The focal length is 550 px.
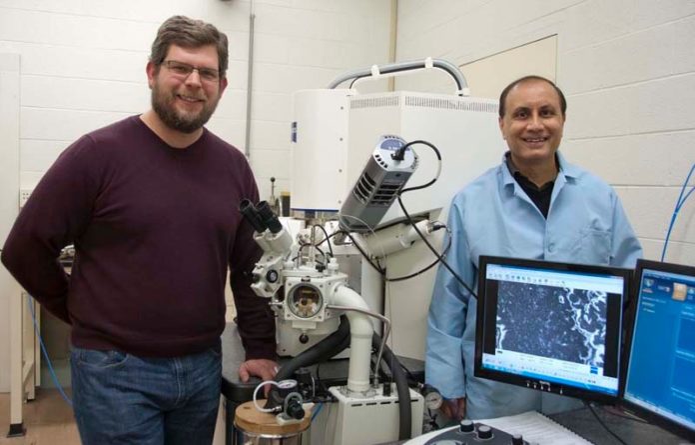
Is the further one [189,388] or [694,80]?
[694,80]

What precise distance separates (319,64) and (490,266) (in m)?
2.78

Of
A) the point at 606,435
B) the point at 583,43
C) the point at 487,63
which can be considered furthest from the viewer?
the point at 487,63

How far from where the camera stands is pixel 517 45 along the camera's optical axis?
2611 millimetres

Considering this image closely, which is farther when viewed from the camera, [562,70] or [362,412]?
[562,70]

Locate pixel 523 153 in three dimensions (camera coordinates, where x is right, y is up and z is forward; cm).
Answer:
(45, 17, 138)

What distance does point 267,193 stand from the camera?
3594mm

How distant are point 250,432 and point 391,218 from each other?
714 mm

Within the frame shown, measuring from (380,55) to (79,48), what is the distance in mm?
1900

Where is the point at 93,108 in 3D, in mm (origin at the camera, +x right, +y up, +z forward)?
(-1508, 675, 3240)

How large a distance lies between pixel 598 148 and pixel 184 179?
1618 mm

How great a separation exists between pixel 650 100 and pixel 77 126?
9.73 ft

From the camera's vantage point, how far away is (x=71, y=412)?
2.97 m

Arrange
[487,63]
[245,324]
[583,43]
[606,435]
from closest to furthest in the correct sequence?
[606,435]
[245,324]
[583,43]
[487,63]

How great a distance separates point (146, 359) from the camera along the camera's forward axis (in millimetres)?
1267

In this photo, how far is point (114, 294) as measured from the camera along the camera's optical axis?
1.25m

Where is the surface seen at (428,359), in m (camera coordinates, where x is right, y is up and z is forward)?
(0.21, -0.36, 1.43)

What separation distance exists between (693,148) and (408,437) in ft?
4.36

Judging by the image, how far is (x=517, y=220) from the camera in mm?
1390

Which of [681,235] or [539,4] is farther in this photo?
[539,4]

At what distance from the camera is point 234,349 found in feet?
5.48

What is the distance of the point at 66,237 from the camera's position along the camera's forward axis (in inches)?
49.8

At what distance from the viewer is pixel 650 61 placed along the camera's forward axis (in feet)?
6.31
